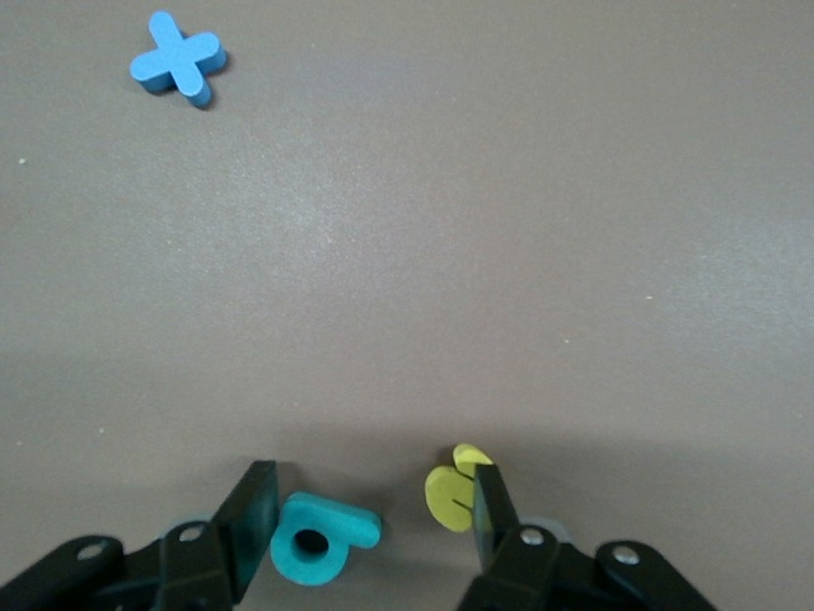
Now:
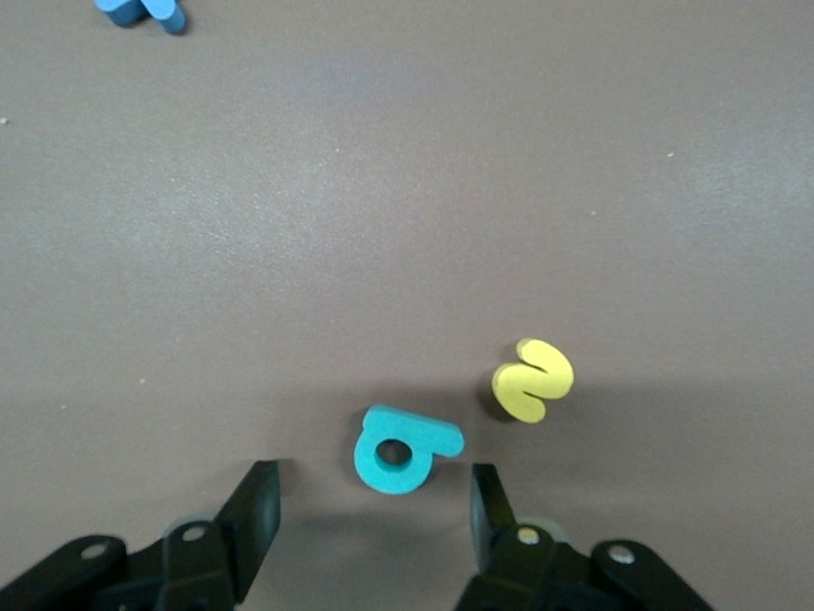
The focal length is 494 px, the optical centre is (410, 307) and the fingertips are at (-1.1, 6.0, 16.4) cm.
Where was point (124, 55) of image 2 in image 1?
[147, 119]
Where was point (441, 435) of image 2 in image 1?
[359, 527]
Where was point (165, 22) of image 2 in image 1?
[191, 98]
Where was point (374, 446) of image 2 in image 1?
[291, 536]
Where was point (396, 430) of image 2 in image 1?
[314, 521]
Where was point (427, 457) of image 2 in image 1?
[344, 549]
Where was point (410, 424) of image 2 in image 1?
[328, 515]
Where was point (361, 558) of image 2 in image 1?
out of view
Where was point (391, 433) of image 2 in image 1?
[308, 524]
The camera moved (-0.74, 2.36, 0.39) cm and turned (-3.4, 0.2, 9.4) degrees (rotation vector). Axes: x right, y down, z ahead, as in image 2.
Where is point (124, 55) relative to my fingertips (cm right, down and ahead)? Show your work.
Same point in image 1: (147, 119)
Lens distortion: small
Without the rotation = (147, 119) rotated by (3.4, -0.2, -9.4) degrees = (109, 132)
Shift in y = 132 - 55 = 77 px
Pixels from centre = 132 - 307 = -175 px
Depth = (focal length × move down - pixels from centre × move ahead) / shift = (494 × 2.36 - (-175) × 0.39) / 77 = (1165.84 - (-68.25)) / 77 = 1234.09 / 77 = 16.0 cm
Right of the camera ≈ -9.4 cm
Down from the camera ≈ -8.2 cm
Offset = (right, down, depth) - fingertips = (-9.4, -8.2, 16.0) - (-1.1, 6.0, 16.4) = (-8.3, -14.2, -0.4) cm
Between the fingers? no
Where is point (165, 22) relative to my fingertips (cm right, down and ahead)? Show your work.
Same point in image 1: (191, 98)
Lens distortion: small
Without the rotation = (191, 98) rotated by (3.4, -0.2, -9.4) degrees = (149, 103)
Shift in y = 103 - 22 = 81 px
Pixels from centre = 103 - 307 = -204 px
Depth = (focal length × move down - pixels from centre × move ahead) / shift = (494 × 2.36 - (-204) × 0.39) / 81 = (1165.84 - (-79.56)) / 81 = 1245.4 / 81 = 15.4 cm
Right of the camera = (x - centre x) × depth / focal length = (165 - 410) × 15.4 / 494 = -7.6 cm
Down from the camera = (y - centre y) × depth / focal length = (22 - 307) × 15.4 / 494 = -8.9 cm
Offset = (right, down, depth) - fingertips = (-7.6, -8.9, 15.4) - (-1.1, 6.0, 16.4) = (-6.5, -14.9, -1.0) cm
Between the fingers? no
